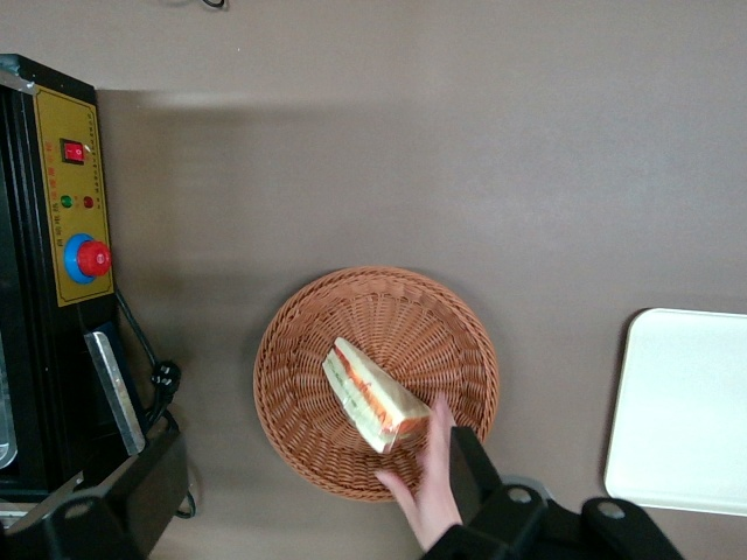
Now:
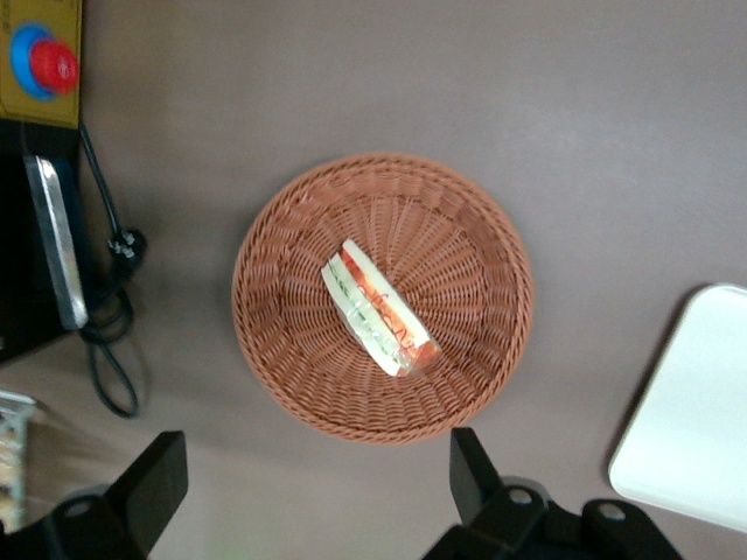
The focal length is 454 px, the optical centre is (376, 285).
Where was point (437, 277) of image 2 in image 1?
[416, 351]
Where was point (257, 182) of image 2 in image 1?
[258, 304]
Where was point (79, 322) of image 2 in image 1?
[139, 447]
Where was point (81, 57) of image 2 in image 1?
[109, 242]
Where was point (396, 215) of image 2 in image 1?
[372, 309]
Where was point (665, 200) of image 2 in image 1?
[586, 251]
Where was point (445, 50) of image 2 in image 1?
[383, 176]
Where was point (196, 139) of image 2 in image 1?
[205, 281]
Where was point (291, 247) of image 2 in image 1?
[295, 351]
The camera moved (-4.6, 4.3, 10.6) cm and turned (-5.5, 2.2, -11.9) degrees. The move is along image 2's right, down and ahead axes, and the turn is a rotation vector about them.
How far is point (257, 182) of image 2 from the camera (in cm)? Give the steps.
Same point in image 1: (258, 304)
Lens distortion: small
Without the rotation = (258, 304) rotated by (5.5, -2.2, 11.9) degrees = (242, 234)
Shift in y = 234 - 182 = 52 px
Pixels from centre = 234 - 285 = -51 px
Depth = (focal length · move down - pixels from centre · move ahead) / shift = (454 · 4.3 - (-51) · 10.6) / 52 = (1952.2 - (-540.6)) / 52 = 2492.8 / 52 = 47.9 cm
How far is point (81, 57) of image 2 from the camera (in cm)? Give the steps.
Same point in image 1: (109, 242)
Lens distortion: small
Without the rotation = (109, 242) rotated by (5.5, -2.2, 11.9) degrees = (99, 137)
Shift in y = 137 - 57 = 80 px
Pixels from centre = 137 - 285 = -148 px
Depth = (focal length · move down - pixels from centre · move ahead) / shift = (454 · 4.3 - (-148) · 10.6) / 80 = (1952.2 - (-1568.8)) / 80 = 3521 / 80 = 44.0 cm
